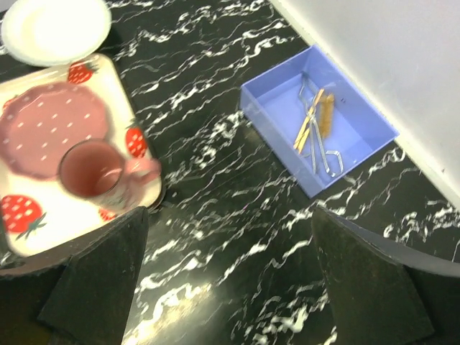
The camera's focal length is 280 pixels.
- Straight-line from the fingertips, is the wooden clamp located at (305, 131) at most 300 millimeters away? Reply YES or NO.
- NO
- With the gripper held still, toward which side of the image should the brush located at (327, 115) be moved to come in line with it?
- Left
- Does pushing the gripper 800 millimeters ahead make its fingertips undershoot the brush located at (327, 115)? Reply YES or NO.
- NO
